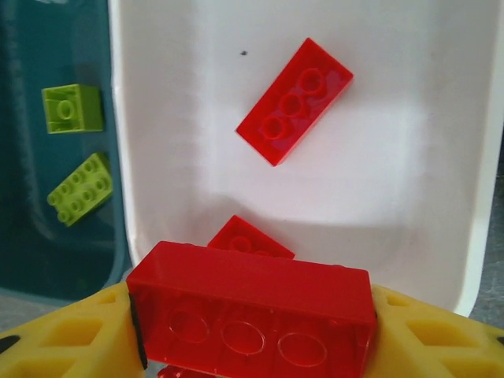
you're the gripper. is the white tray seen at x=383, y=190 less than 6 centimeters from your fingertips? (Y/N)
N.
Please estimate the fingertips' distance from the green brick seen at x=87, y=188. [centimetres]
About 19.6 centimeters.
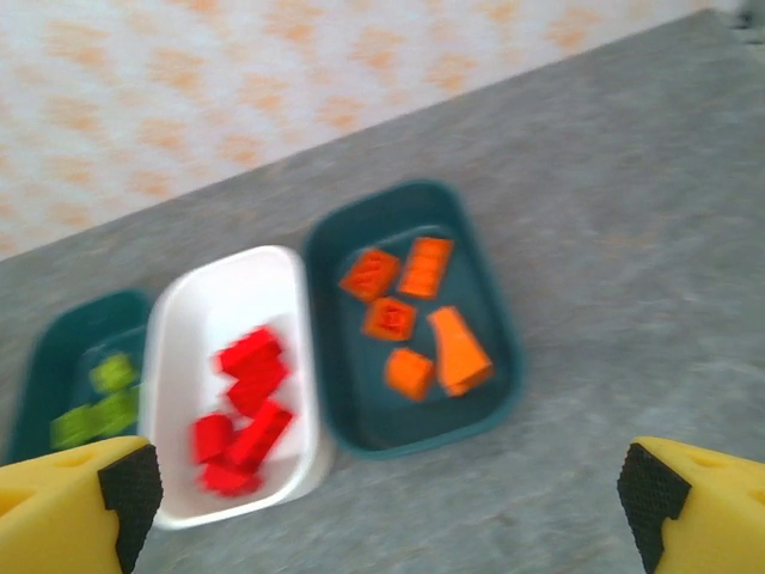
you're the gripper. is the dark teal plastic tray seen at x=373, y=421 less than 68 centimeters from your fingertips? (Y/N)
Y.
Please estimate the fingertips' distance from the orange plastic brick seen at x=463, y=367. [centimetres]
About 29.5 centimeters.
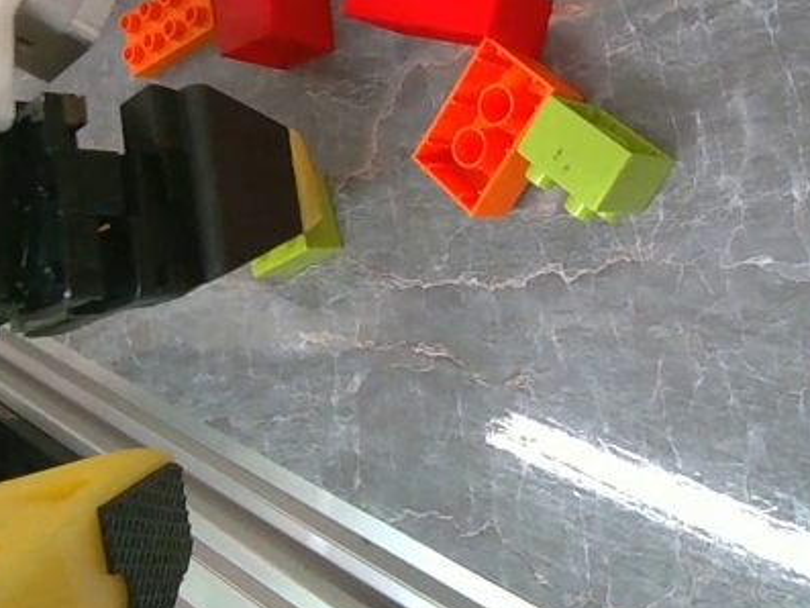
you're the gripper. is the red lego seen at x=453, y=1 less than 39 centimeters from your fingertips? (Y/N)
Y.
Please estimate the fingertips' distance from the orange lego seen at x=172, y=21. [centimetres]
About 32.2 centimeters.
